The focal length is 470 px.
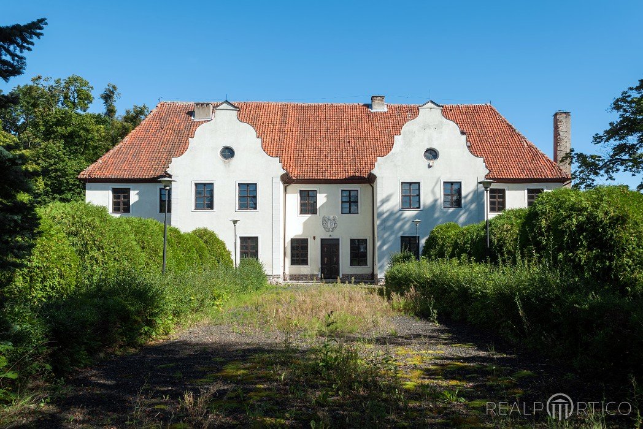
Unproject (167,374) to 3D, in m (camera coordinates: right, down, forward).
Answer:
(-2.18, 2.27, 6.64)

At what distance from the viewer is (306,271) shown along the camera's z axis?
2833 centimetres

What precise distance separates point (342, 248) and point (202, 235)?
919 centimetres

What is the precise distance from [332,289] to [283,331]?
6.45 meters

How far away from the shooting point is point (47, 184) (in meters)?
34.8

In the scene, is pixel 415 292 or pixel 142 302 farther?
pixel 415 292

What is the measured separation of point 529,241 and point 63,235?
10537 millimetres

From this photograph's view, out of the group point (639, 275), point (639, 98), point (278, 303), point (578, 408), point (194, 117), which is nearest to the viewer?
point (578, 408)

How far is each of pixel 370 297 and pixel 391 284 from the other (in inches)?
153

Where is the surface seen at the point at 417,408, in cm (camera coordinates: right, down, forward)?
(103, 208, 503)

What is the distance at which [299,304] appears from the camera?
12.9m

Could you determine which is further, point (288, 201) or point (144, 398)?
point (288, 201)

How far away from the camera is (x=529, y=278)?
8.50 meters

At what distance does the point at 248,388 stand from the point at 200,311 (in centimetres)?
685

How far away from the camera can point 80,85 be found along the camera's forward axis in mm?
39969

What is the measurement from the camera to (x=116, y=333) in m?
8.12

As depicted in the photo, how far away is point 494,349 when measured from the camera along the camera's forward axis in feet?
25.6

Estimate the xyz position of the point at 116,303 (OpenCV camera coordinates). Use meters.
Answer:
(-3.55, 1.53, 8.12)

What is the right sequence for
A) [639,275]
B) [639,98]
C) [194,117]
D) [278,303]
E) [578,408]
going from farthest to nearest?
[194,117]
[639,98]
[278,303]
[639,275]
[578,408]

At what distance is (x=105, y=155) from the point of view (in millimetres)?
29281

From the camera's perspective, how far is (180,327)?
35.3ft

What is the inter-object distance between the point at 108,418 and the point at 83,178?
26.2 metres

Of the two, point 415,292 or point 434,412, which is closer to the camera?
point 434,412
